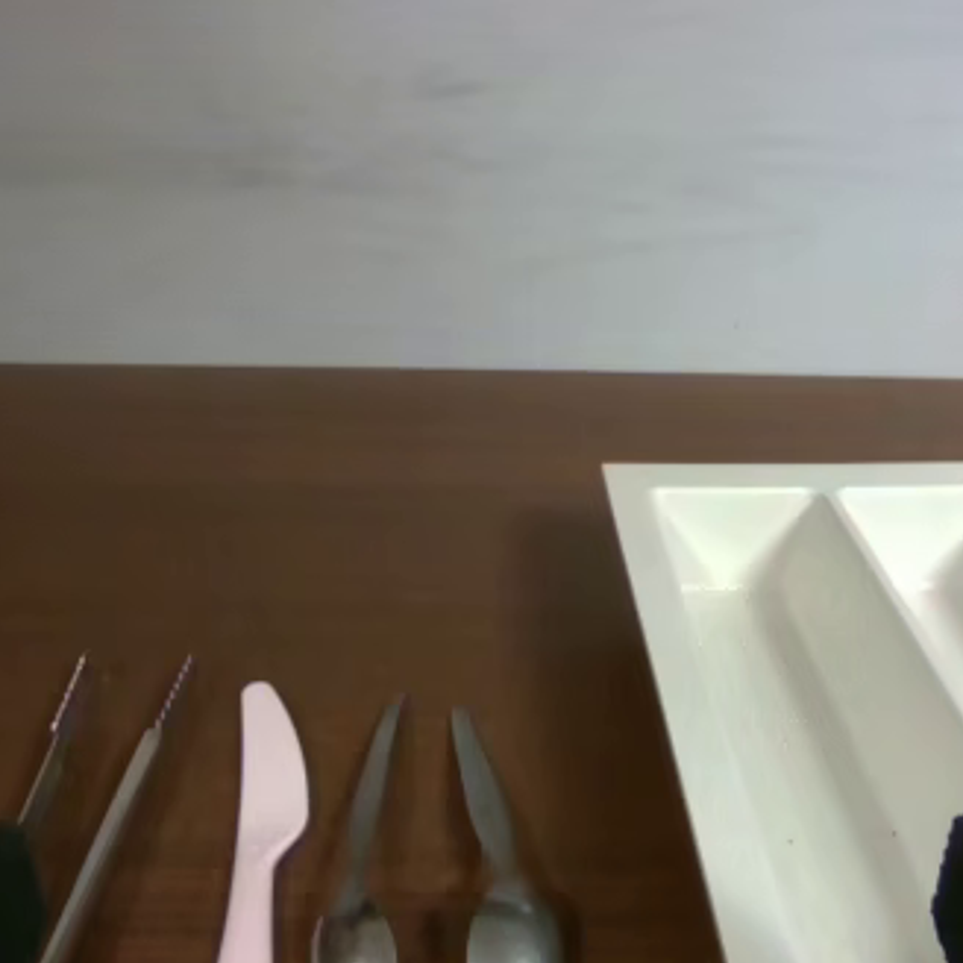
In this photo, which edge of the spoon located at (515, 949) faces toward the thin metal utensil located at (113, 838): left or right? -> left
Were this image turned on its side counterclockwise, would the spoon located at (515, 949) be shown above or below the thin metal utensil located at (113, 838)? -> above
